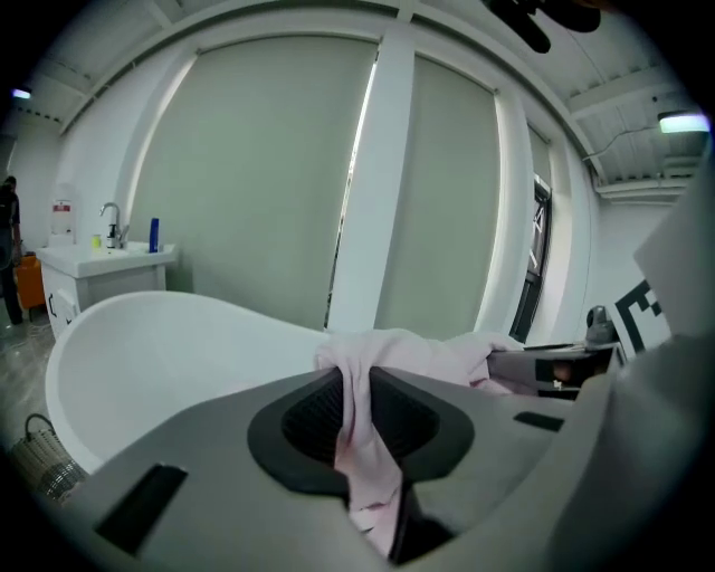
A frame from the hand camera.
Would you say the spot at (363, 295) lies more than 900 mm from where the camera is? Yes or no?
No.
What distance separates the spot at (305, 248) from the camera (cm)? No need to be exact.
Around 79 cm.
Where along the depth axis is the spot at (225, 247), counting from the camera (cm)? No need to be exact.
73 cm or so.
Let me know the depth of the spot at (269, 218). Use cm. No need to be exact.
Its depth is about 74 cm.
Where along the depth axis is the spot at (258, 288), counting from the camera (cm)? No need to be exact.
Approximately 80 cm.
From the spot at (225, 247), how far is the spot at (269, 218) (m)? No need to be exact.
It comes to 0.29 m.
